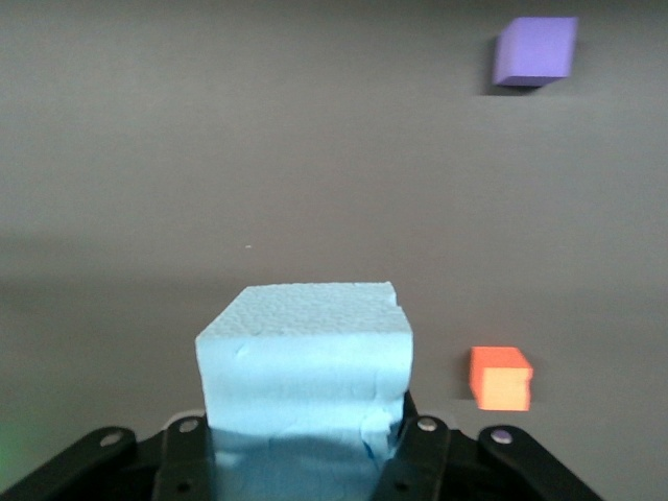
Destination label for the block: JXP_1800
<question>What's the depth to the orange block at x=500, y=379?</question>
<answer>roughly 0.530m</answer>
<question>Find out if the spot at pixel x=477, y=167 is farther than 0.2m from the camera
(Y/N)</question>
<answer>Y</answer>
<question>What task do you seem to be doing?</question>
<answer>Picking up or moving foam blocks</answer>
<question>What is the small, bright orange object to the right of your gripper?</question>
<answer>It is a small orange block.</answer>
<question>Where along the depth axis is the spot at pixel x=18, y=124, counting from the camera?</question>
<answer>roughly 0.568m</answer>
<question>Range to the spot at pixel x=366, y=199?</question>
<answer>roughly 0.551m</answer>
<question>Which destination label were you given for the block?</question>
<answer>JXP_1800</answer>
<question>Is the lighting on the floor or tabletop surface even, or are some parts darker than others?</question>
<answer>Uneven, with some darker areas</answer>
